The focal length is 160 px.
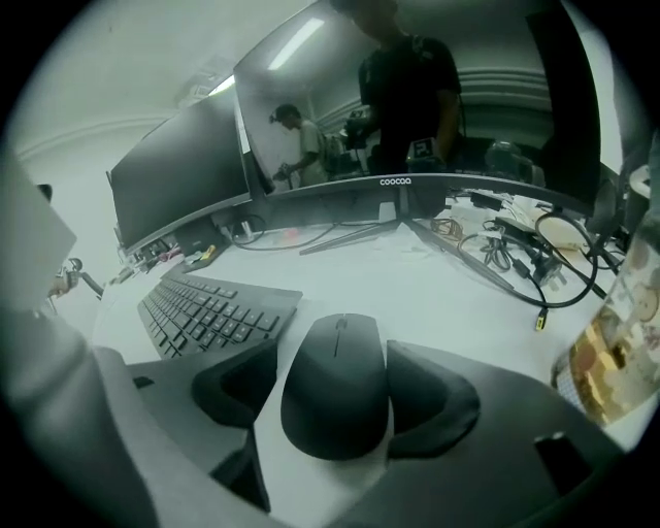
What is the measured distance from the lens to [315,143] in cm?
22.1

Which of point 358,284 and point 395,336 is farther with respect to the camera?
point 358,284

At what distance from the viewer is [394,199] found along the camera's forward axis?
1.040 feet

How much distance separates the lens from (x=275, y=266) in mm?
274

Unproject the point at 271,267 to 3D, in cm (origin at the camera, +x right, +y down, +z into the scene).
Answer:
(-10.8, 0.5, 27.3)

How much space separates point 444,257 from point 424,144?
0.155 m

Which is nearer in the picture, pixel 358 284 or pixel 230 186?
pixel 358 284

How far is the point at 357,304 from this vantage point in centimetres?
16.1

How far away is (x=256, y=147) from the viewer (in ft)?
0.922

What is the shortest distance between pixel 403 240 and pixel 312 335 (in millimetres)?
226

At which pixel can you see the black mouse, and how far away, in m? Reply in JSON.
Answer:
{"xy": [337, 383], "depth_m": 0.080}

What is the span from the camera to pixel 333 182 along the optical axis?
0.804ft

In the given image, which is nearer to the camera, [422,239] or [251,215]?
[422,239]

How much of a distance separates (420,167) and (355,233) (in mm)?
161

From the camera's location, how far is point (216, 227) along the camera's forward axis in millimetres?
436

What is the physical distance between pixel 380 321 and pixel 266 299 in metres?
0.116

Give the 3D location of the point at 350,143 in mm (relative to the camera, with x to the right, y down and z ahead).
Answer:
(29, -180, 195)

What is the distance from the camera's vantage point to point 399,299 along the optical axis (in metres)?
0.154
